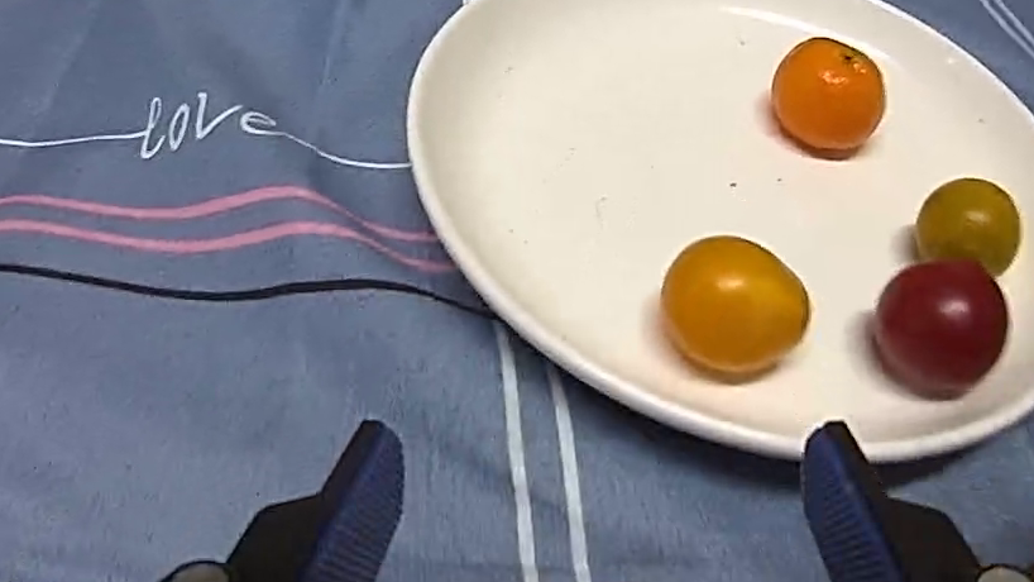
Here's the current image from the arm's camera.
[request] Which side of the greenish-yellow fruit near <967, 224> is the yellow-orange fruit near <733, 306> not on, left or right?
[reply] right
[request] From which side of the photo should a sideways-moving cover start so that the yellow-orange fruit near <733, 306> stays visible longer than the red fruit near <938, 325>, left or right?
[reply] right
